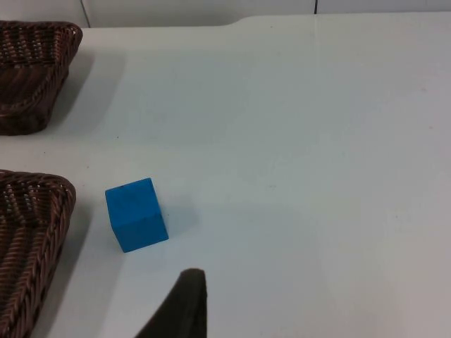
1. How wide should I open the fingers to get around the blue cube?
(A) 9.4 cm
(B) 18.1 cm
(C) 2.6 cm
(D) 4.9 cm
D
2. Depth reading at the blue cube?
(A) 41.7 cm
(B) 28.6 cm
A
